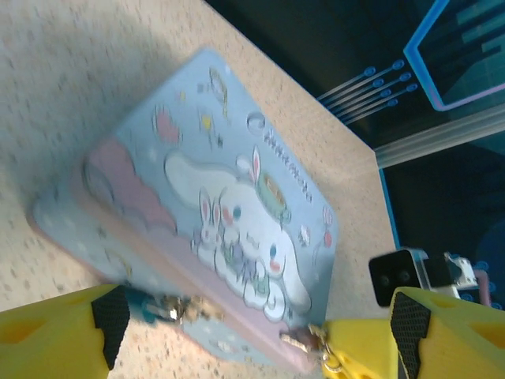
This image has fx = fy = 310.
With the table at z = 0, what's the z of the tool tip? 0.120 meters
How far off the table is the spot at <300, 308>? 0.075 meters
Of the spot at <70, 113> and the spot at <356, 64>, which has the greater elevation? The spot at <356, 64>
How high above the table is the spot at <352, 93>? 0.040 meters
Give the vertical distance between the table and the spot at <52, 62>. 0.000 meters
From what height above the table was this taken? 0.184 meters
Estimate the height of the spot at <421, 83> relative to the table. 0.140 meters
